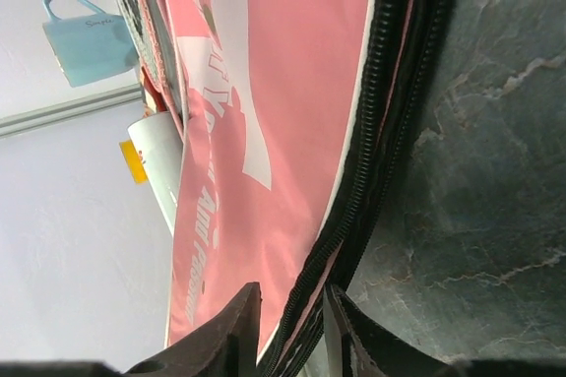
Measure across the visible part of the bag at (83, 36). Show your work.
Actual size ≈ 10.0 cm
Endpoints: (53, 48), (123, 21)
Size in pixels = sqrt((123 - 53)^2 + (48 - 21)^2) = 75 px
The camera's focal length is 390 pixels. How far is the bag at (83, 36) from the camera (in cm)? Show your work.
Distance = focal length * actual size / size in pixels = 390 * 10.0 / 75 = 52.0 cm
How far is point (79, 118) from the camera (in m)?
0.914
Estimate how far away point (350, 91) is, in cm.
11.7
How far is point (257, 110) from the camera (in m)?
0.160
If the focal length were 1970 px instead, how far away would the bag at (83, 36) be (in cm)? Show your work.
Distance = focal length * actual size / size in pixels = 1970 * 10.0 / 75 = 262.7 cm
